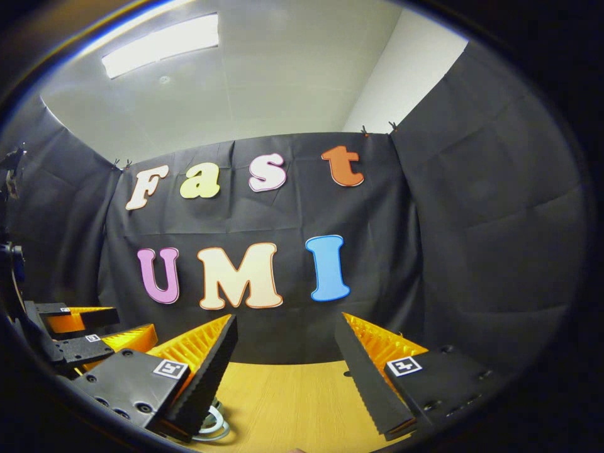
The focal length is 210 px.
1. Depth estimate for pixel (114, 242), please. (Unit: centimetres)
79.1 centimetres
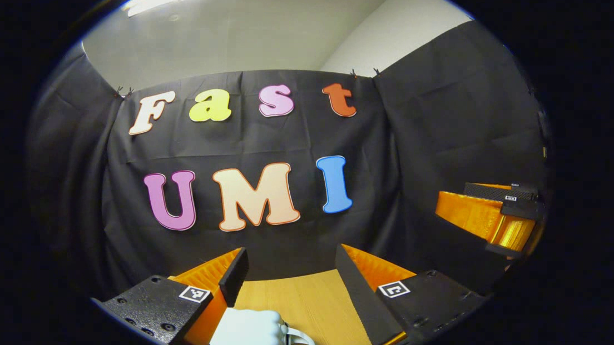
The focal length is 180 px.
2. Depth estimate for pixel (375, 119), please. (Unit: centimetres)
92.9 centimetres
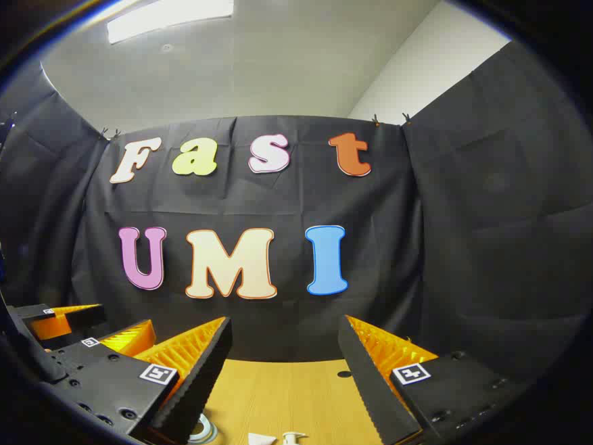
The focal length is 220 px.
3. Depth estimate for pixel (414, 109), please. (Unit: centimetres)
118.1 centimetres
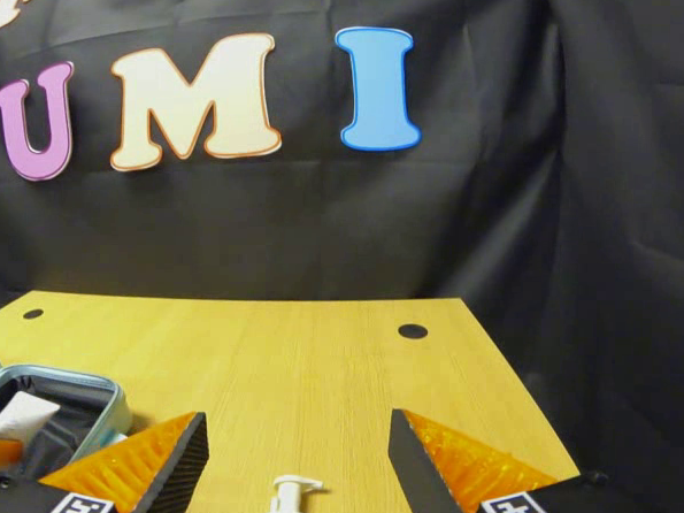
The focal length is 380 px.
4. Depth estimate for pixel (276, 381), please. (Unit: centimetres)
51.9 centimetres
